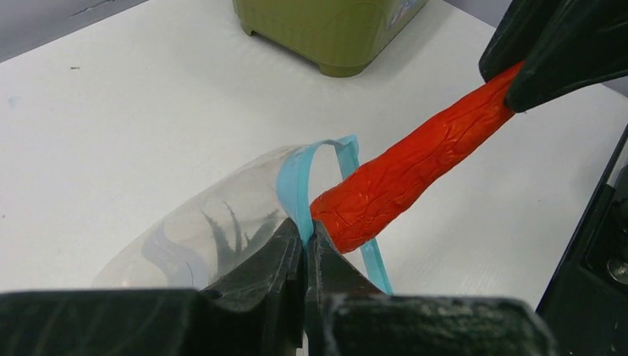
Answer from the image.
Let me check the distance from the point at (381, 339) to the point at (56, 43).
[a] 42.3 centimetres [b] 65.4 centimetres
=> b
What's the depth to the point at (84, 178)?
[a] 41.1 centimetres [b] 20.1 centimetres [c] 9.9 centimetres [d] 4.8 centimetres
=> a
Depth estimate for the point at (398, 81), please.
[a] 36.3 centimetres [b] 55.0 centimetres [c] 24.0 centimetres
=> b
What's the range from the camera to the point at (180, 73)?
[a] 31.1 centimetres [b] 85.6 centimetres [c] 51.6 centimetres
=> c
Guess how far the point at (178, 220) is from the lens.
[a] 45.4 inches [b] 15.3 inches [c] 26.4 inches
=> b
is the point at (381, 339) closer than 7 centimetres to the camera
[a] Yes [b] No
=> a
